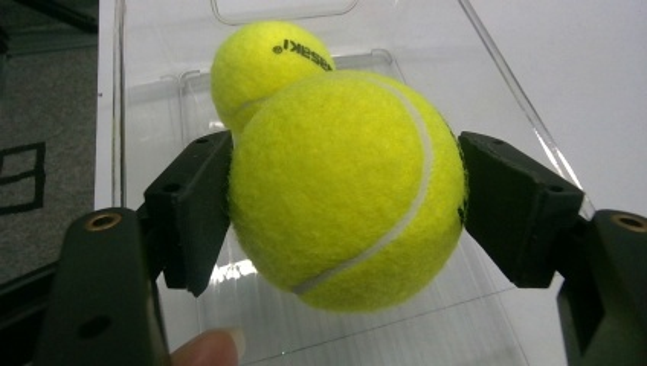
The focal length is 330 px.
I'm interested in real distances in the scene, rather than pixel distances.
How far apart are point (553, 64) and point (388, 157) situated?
25.6cm

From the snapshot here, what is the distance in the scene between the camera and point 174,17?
24.5 centimetres

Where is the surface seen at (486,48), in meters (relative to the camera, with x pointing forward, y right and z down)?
(0.258, 0.129, -0.106)

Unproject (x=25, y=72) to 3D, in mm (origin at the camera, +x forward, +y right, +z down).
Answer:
(1005, -908, -337)

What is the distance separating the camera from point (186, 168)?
8.3 cm

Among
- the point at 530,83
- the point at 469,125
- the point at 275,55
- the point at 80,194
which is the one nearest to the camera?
the point at 275,55

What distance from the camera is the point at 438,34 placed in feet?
0.852

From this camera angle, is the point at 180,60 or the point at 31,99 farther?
the point at 31,99

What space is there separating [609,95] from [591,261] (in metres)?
0.255

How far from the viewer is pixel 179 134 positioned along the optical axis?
20.4 cm

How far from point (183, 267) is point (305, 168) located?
0.037 metres

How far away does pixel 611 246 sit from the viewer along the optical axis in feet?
0.204

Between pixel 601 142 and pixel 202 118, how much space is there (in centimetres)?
26.8

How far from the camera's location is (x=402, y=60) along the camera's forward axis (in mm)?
243

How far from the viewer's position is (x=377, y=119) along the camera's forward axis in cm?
8.1

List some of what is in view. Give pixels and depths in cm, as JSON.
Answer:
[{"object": "tray", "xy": [495, 84], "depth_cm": 24.1}, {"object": "held ball", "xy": [347, 189], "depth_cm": 7.8}]

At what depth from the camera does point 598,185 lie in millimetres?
207

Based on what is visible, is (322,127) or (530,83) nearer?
(322,127)
